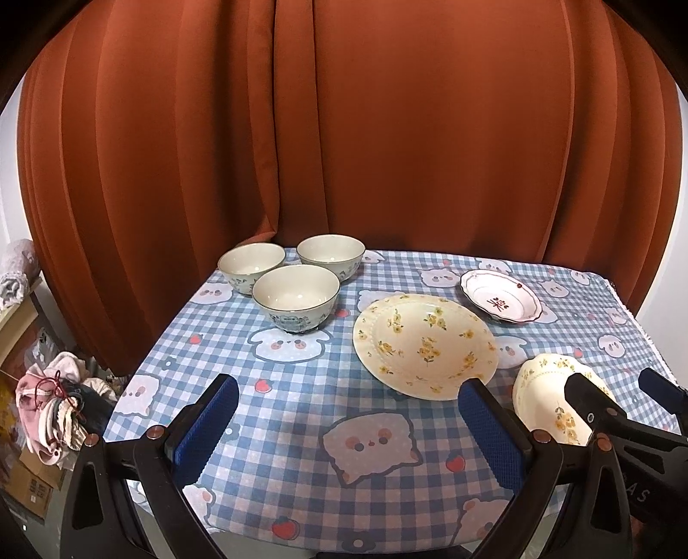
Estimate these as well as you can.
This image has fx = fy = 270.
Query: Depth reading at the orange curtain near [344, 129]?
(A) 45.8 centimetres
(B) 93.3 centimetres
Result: A
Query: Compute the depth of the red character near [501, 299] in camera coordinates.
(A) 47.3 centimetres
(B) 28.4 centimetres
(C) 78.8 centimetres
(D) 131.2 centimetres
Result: A
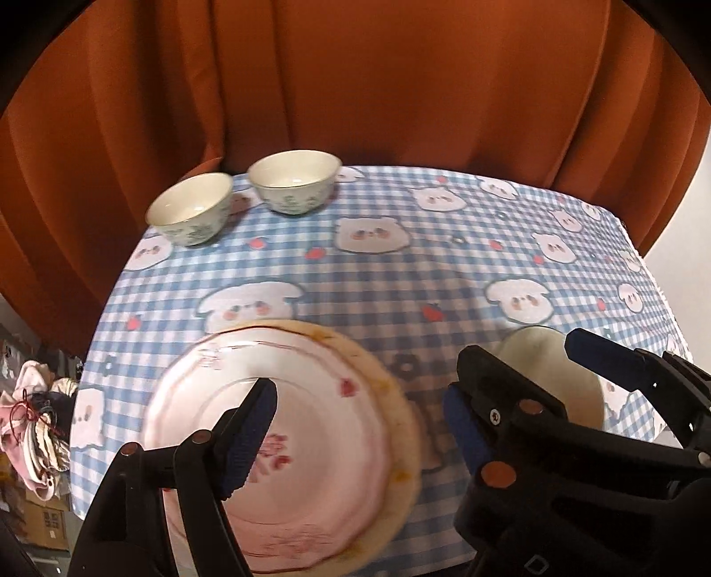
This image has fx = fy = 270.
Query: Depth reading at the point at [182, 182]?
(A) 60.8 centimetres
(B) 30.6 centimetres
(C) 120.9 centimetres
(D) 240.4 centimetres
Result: B
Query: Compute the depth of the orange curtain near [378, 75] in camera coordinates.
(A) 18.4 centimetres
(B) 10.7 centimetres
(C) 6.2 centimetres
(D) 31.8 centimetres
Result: D
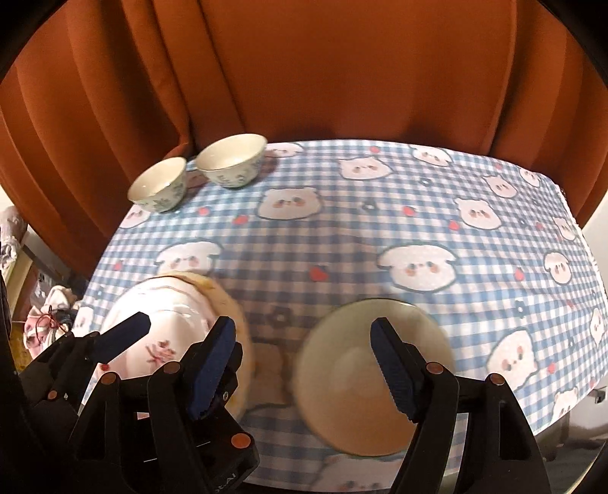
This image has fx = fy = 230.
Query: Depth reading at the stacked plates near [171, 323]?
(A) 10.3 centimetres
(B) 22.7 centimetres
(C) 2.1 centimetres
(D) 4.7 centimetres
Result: B
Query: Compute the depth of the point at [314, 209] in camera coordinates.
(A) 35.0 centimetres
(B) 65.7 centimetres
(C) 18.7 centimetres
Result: A
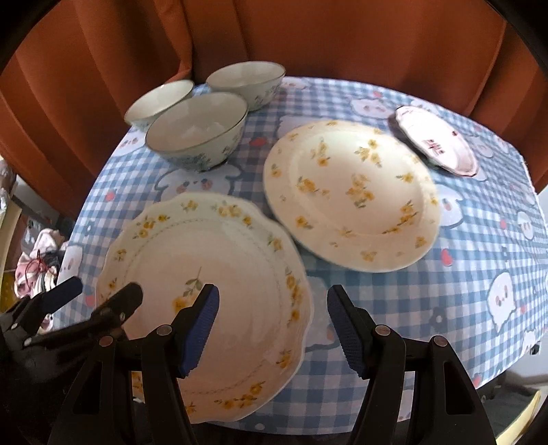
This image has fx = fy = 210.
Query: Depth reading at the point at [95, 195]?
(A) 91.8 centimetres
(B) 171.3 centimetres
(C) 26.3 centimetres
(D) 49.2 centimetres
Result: C
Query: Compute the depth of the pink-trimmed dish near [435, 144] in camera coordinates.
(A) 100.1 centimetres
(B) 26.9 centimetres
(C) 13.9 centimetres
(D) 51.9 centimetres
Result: B
